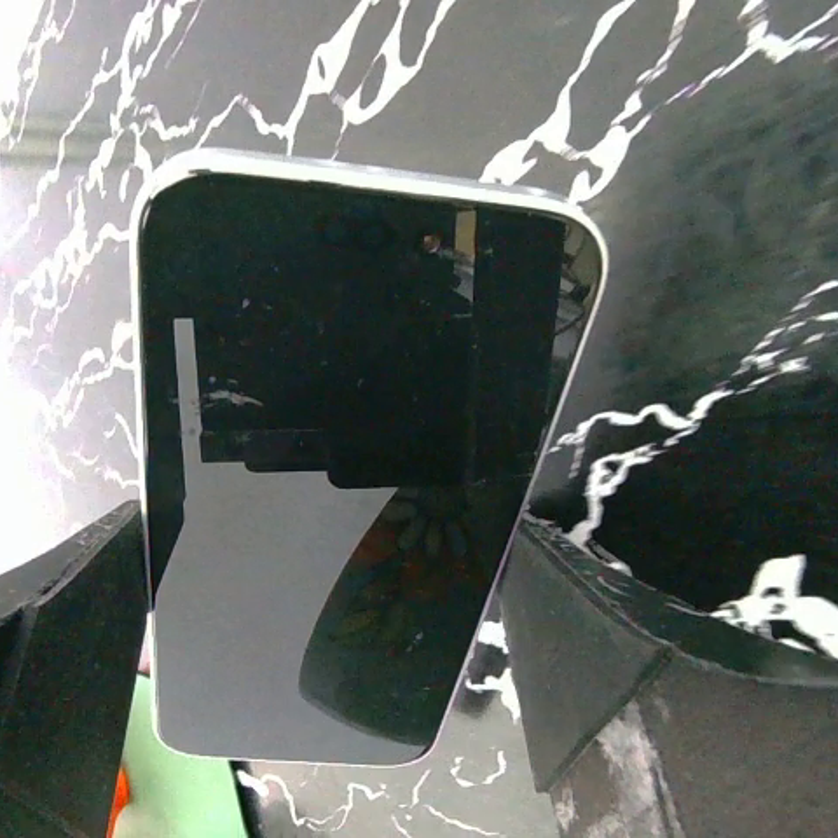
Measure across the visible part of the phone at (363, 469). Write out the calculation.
Physical size ≈ 6.9 cm
Endpoints: (139, 447), (534, 486)
Size in pixels = √((534 - 139)² + (486 - 447)²) = 397 px
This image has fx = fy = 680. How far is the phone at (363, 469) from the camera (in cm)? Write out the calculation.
Distance from the camera = focal length × physical size / size in pixels = 680 × 6.9 / 397 = 11.8 cm
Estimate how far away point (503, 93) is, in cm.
13.1
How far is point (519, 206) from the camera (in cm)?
9.6
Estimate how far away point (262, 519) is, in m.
0.122
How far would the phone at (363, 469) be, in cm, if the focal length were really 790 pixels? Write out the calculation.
Distance from the camera = focal length × physical size / size in pixels = 790 × 6.9 / 397 = 13.7 cm
